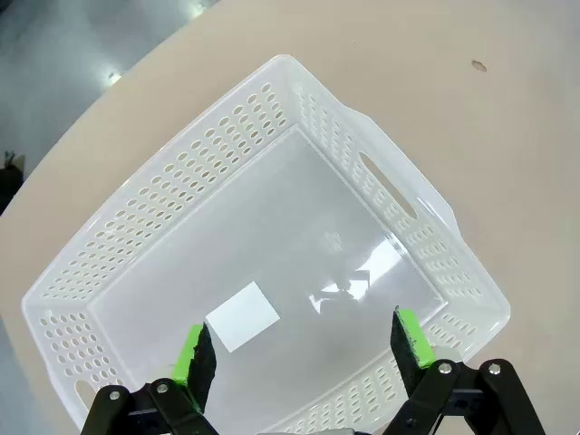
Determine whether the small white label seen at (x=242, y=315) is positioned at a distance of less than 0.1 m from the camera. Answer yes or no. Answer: no
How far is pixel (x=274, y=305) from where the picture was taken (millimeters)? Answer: 238 mm
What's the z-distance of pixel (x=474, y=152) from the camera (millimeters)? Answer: 252 mm
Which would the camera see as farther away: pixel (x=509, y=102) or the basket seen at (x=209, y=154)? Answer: pixel (x=509, y=102)
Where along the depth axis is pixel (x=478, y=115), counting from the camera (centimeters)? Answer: 25.8 cm
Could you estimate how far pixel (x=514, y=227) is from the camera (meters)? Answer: 0.238 m
